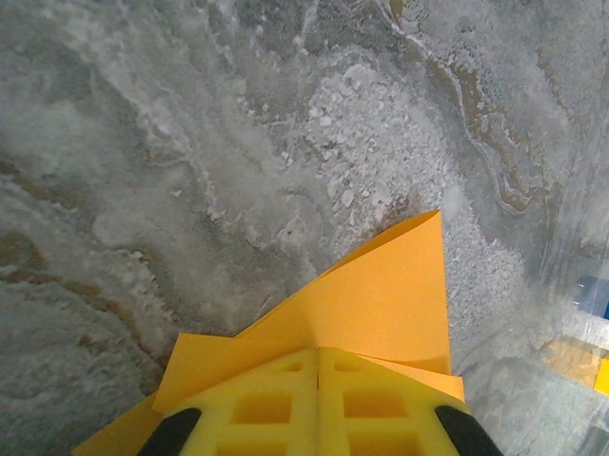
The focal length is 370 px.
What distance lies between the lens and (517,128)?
0.139 metres

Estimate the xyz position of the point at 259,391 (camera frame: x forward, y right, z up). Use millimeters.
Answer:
(70, -9, -31)

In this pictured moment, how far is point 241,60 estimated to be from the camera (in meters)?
0.066

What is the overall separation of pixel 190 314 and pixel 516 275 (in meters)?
0.150

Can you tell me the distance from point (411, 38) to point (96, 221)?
3.26 inches

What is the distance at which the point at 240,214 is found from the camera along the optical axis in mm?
73

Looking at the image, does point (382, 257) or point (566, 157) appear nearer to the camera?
point (382, 257)

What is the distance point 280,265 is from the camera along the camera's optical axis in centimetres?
8.1

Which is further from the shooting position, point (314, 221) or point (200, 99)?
point (314, 221)

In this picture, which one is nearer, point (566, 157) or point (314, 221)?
point (314, 221)

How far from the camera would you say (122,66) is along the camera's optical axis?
0.055m

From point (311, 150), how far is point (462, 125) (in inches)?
2.38

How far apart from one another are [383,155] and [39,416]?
0.282 feet

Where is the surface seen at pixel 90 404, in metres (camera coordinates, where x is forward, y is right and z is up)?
(0.062, -0.037, -0.030)

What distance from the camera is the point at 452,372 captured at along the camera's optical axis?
0.147 metres

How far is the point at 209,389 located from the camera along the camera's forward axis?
2.78 inches

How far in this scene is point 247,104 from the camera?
0.069 metres

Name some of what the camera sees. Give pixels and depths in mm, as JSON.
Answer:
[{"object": "folded paper", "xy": [381, 304], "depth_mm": 103}]
